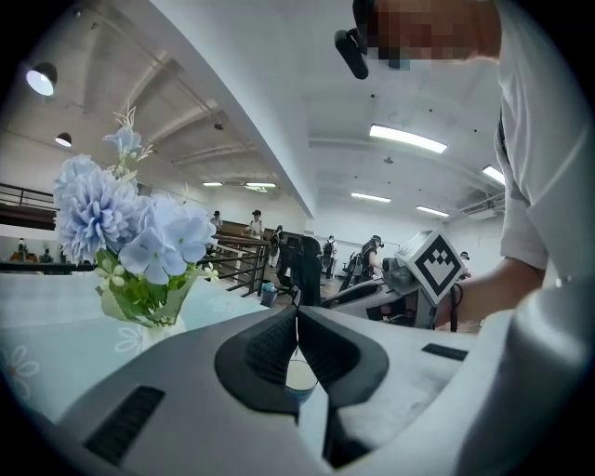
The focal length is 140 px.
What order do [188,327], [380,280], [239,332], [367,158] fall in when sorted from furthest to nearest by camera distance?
[367,158] → [188,327] → [380,280] → [239,332]

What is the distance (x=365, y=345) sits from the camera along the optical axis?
5.3 cm

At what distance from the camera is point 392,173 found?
3.228 m

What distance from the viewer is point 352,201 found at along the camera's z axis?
5.111 metres

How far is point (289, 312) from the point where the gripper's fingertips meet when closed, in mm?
20

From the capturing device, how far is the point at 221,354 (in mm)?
48

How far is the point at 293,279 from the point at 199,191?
5735 millimetres

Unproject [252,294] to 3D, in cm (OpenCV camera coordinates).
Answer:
(-73.3, 92.9, 217.8)

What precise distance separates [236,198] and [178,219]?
6.288 m

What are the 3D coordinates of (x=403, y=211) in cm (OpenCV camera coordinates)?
(438.1, -109.2, 490.6)

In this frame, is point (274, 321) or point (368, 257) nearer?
point (274, 321)

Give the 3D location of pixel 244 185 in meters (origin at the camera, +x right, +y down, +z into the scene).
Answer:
(-2.052, -2.053, 5.104)

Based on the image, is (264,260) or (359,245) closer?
(264,260)

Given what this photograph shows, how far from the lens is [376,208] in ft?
16.129

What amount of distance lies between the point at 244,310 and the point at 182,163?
635.4 centimetres

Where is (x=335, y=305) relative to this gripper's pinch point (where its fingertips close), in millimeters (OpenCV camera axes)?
(52, 53, 95)

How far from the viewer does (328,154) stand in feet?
10.529

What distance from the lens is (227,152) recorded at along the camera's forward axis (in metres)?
3.514

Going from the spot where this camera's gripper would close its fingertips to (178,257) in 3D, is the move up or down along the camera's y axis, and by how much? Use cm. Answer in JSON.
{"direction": "up", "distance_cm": 3.9}

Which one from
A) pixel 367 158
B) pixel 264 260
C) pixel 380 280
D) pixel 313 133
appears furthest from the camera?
pixel 367 158

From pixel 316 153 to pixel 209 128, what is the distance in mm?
2821

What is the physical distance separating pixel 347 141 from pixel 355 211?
9.514 feet

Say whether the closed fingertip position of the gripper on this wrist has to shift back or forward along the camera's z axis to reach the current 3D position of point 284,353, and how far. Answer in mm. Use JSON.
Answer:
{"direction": "back", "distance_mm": 25}

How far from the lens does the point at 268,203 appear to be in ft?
18.059

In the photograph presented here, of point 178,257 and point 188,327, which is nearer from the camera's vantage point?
point 178,257

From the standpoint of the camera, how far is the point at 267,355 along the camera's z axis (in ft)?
0.228

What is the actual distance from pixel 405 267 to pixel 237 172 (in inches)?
230.16
